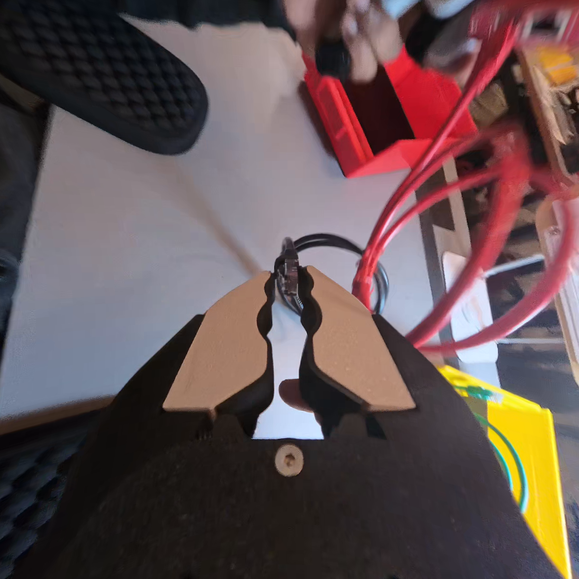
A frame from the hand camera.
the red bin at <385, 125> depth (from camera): 41.1 cm
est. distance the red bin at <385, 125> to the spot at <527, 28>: 31.8 cm
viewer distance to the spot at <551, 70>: 146.3 cm
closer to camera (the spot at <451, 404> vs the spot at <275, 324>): The spot at <451, 404>
